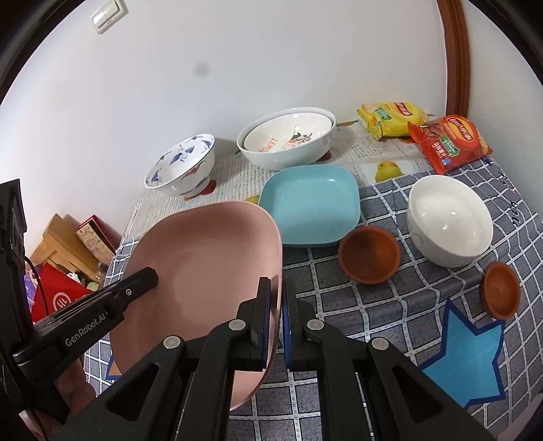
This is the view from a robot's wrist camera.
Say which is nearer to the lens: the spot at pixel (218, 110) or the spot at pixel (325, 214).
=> the spot at pixel (325, 214)
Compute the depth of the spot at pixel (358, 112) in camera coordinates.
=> 401 millimetres
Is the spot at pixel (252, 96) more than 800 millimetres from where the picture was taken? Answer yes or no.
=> no
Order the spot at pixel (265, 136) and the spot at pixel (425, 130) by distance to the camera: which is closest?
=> the spot at pixel (425, 130)
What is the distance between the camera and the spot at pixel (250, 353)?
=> 65 millimetres
